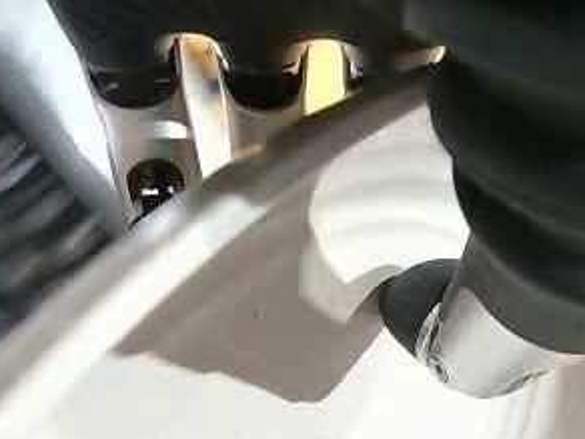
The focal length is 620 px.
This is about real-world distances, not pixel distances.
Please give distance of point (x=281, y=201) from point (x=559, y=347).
Around 4.7 centimetres.
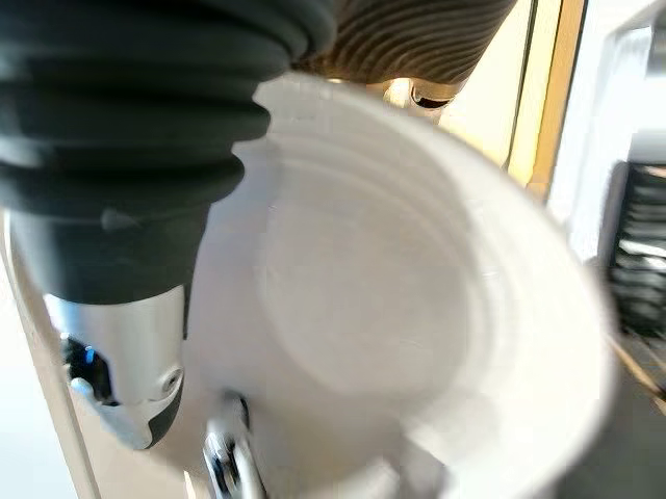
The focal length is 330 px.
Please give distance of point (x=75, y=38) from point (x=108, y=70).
Around 1.1 centimetres.
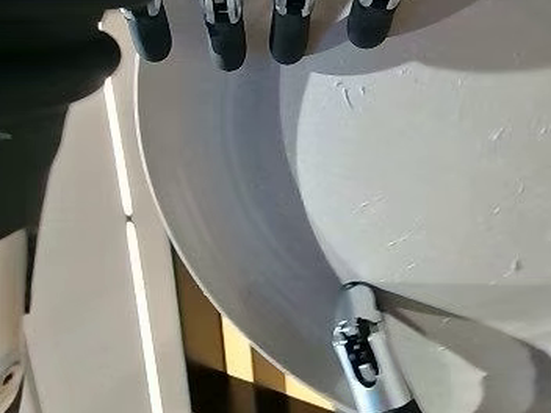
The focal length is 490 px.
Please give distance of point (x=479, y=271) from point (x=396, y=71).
Around 9.4 centimetres.
